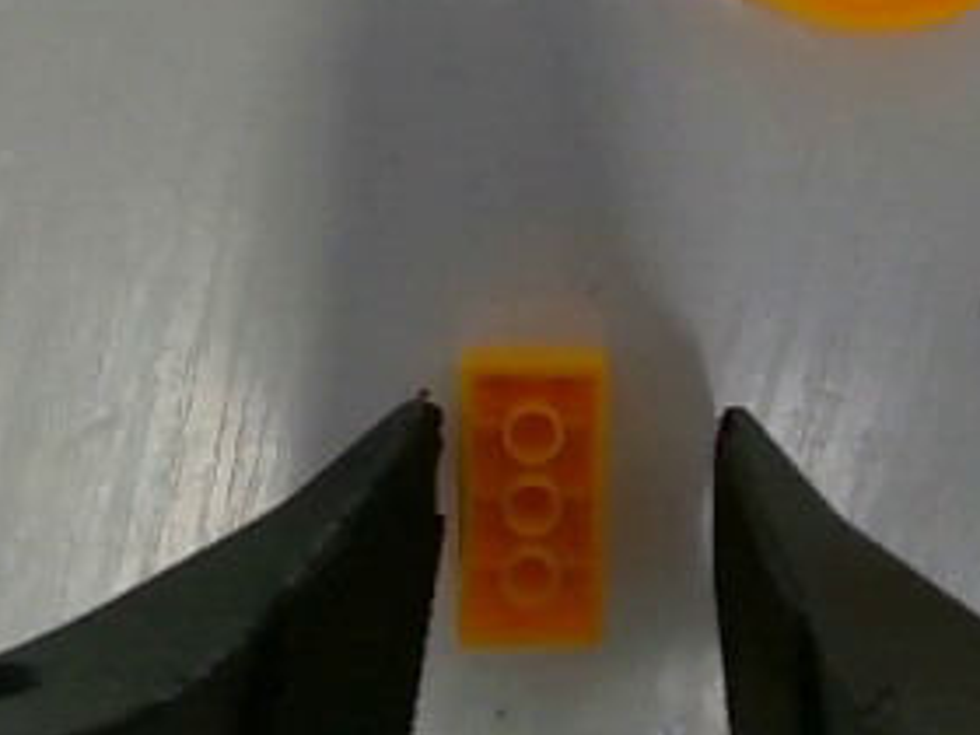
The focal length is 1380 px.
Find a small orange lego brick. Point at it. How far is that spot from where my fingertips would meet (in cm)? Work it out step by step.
Where the fingertips would meet: at (570, 434), depth ~ 14.9 cm
Small orange lego brick: at (533, 404), depth ~ 15.0 cm
Ahead = object depth - fingertip depth = 15.0 - 14.9 = 0.1 cm
Right of the fingertips ~ -0.4 cm
Down from the fingertips ~ -0.3 cm
Straight-line distance = sqrt(ahead**2 + right**2 + down**2) = sqrt(0.1**2 + (-0.4)**2 + (-0.3)**2) = 0.5 cm
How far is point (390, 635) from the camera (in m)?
0.12
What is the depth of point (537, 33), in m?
0.15
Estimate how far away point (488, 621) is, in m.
0.16
